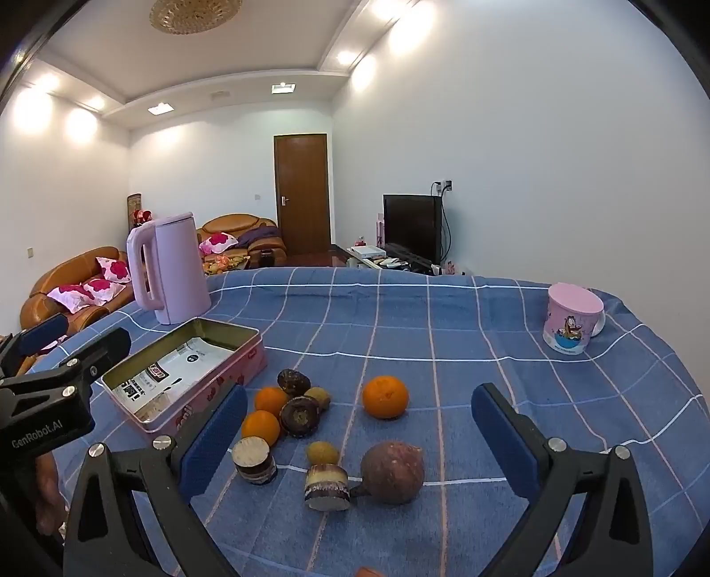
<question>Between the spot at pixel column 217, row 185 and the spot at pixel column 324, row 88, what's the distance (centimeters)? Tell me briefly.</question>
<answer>Estimated: 226.4 cm.</answer>
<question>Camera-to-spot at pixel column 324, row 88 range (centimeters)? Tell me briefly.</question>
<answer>320.3 cm, roughly.</answer>
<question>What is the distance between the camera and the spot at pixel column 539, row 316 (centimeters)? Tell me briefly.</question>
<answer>Roughly 41.4 cm from the viewpoint.</answer>
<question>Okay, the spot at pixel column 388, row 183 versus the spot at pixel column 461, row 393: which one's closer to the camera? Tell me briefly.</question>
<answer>the spot at pixel column 461, row 393</answer>
